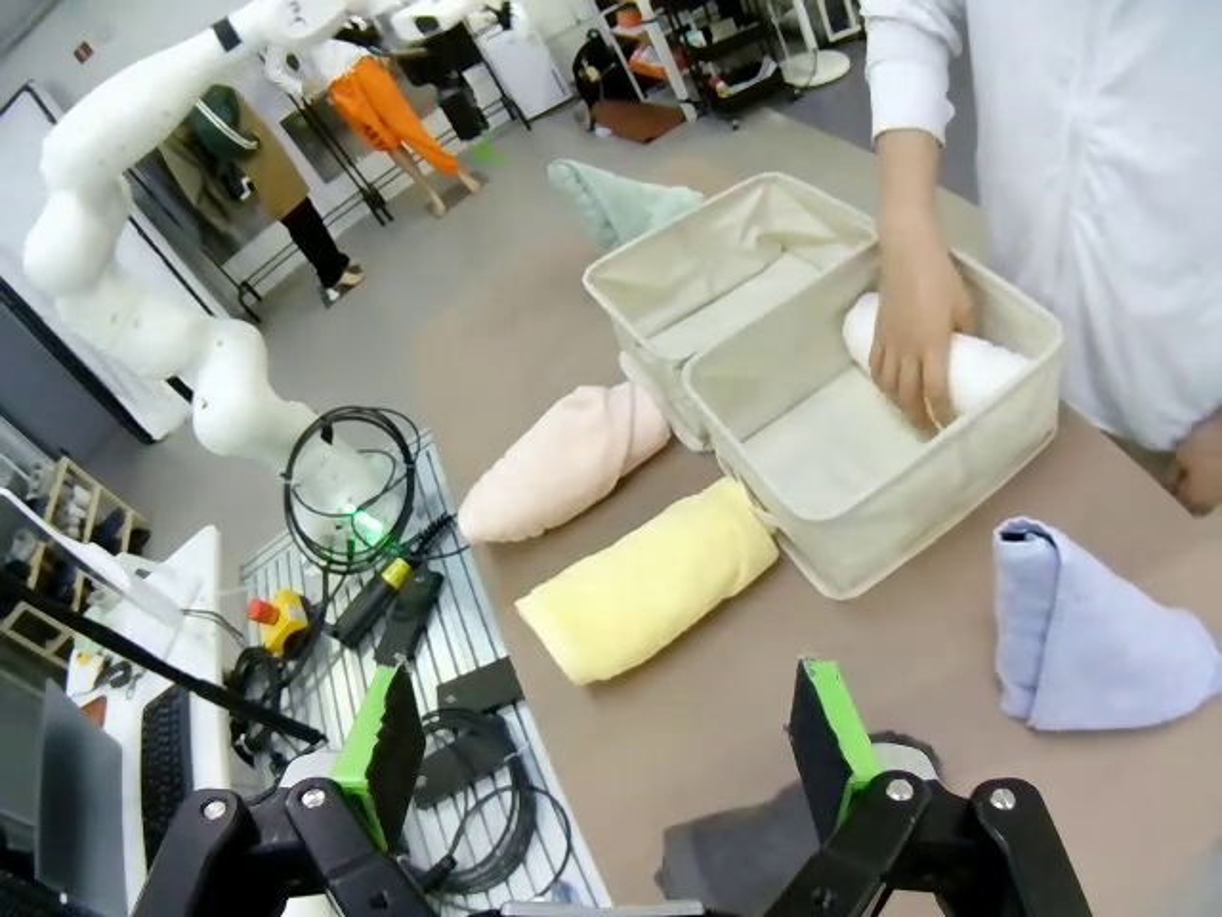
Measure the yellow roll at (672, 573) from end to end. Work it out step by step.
Actual span: about 21.0 cm
Edge pixels: (548, 651), (759, 520)
Span in the image = sqrt((759 - 548)^2 + (651 - 520)^2) = 248 px
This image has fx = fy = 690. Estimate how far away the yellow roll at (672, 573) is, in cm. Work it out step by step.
Distance from the camera = focal length * actual span / span in the image = 690 * 21.0 / 248 = 58.4 cm
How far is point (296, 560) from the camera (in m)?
1.138
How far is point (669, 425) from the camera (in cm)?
72.4
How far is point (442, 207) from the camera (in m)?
3.682
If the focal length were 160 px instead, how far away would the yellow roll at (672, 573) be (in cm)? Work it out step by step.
Distance from the camera = focal length * actual span / span in the image = 160 * 21.0 / 248 = 13.5 cm
